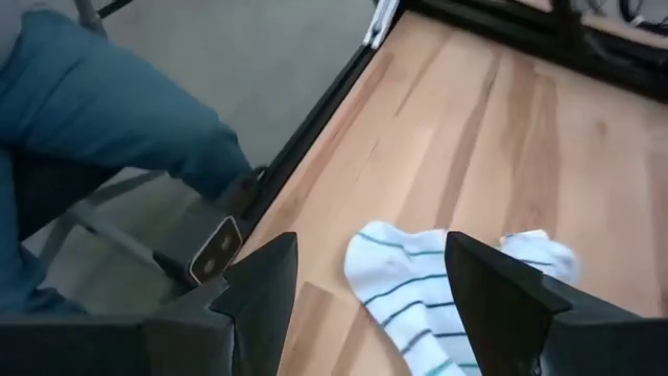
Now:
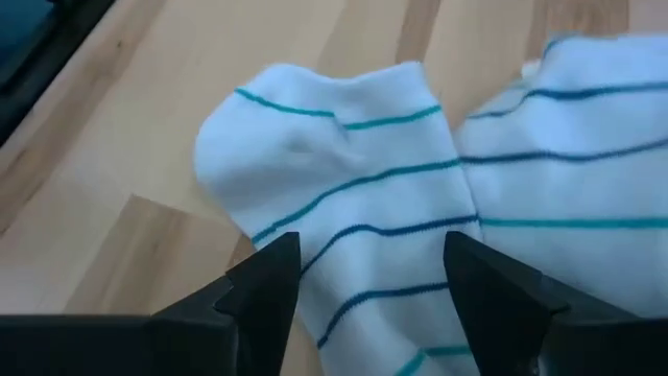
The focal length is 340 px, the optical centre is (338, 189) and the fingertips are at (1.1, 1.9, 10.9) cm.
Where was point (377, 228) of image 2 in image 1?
[424, 303]
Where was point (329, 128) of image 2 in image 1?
[401, 253]
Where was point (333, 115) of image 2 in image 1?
[402, 247]
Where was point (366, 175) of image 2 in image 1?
[419, 277]
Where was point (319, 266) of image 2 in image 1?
[397, 319]
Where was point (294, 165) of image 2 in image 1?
[385, 269]
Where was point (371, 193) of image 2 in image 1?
[421, 286]
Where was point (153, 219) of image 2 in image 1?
[315, 297]
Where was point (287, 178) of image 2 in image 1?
[382, 275]
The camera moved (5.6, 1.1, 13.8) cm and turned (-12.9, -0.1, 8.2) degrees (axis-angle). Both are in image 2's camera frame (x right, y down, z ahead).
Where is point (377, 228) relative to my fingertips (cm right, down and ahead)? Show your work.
In image 1: (424, 303)
Lens distortion: small
Without the rotation = (424, 303) rotated by (12.9, 0.1, -8.2) degrees = (430, 210)
Parallax in x = 430 - 377 = 53 px
Pixels from centre = 430 - 338 = 92 px
Depth = (focal length × move right - pixels from centre × move ahead) / parallax = (340 × 5.6 - 92 × 13.8) / 53 = (1904 - 1269.6) / 53 = 634.4 / 53 = 12.0 cm
Right of the camera = (x - centre x) × depth / focal length = (377 - 338) × 12.0 / 340 = 1.4 cm
Down from the camera = (y - centre y) × depth / focal length = (228 - 189) × 12.0 / 340 = 1.4 cm
From the fingertips = (right, down, depth) - fingertips = (1.4, 1.4, 12.0) - (1.1, 1.9, 10.9) = (0.3, -0.5, 1.1) cm
Is that point where the fingertips would close? maybe
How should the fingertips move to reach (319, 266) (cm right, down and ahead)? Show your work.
In image 1: (397, 319)
Lens distortion: small
Without the rotation = (397, 319) rotated by (12.9, 0.1, -8.2) degrees = (406, 228)
Parallax in x = 406 - 319 = 87 px
Pixels from centre = 406 - 338 = 68 px
Depth = (focal length × move right - pixels from centre × move ahead) / parallax = (340 × 5.6 - 68 × 13.8) / 87 = (1904 - 938.4) / 87 = 965.6 / 87 = 11.1 cm
Right of the camera = (x - centre x) × depth / focal length = (319 - 338) × 11.1 / 340 = -0.6 cm
Down from the camera = (y - centre y) × depth / focal length = (266 - 189) × 11.1 / 340 = 2.5 cm
From the fingertips = (right, down, depth) - fingertips = (-0.6, 2.5, 11.1) - (1.1, 1.9, 10.9) = (-1.7, 0.6, 0.2) cm
Is that point where the fingertips would close? yes
